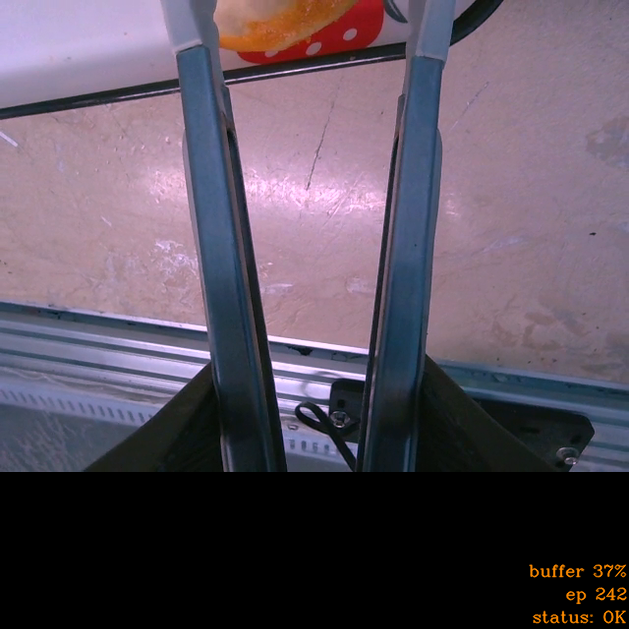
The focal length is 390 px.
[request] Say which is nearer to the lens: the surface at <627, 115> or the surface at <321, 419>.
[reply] The surface at <627, 115>.
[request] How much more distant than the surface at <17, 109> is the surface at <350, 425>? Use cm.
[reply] 11.8 cm.
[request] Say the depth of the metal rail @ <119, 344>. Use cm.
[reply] 33.4 cm.
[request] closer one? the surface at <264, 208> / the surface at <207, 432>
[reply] The surface at <207, 432>.
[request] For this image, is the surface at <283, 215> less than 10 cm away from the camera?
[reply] No.
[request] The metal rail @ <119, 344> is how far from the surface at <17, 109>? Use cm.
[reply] 20.7 cm.
